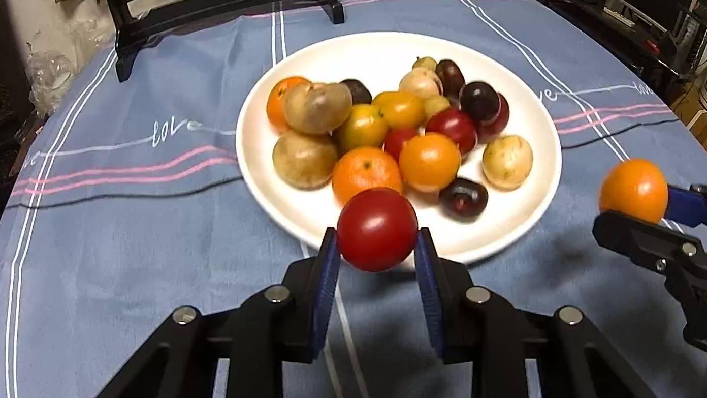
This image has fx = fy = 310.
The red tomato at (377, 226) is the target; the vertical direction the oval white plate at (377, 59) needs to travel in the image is down.
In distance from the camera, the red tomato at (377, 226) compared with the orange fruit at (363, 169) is closer.
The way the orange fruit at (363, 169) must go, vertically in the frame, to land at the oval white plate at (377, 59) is up.
